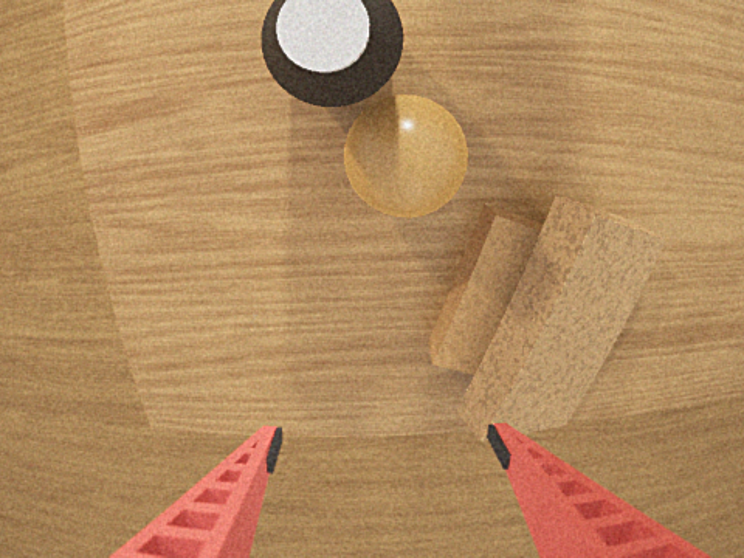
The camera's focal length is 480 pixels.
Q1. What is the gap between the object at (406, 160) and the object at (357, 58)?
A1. 0.5 cm

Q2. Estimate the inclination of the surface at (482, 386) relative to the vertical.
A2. 24°

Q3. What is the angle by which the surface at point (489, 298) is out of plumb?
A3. 90°

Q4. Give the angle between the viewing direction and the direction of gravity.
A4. 23°

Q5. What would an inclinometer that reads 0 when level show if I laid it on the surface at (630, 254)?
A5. 24°

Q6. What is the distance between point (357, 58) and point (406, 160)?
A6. 7.4 cm

